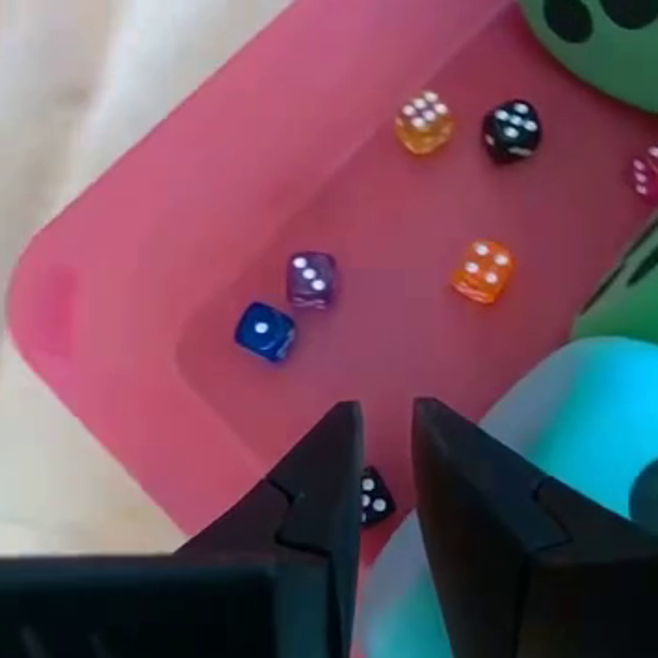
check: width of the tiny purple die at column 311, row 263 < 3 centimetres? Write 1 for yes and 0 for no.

1

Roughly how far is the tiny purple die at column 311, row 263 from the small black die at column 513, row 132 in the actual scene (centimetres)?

~7.0 centimetres

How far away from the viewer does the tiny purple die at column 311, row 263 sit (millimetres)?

~172 millimetres

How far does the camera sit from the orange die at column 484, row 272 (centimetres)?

~17.3 centimetres

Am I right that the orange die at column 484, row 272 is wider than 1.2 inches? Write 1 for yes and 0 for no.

0

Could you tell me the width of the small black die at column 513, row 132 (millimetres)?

~17 millimetres

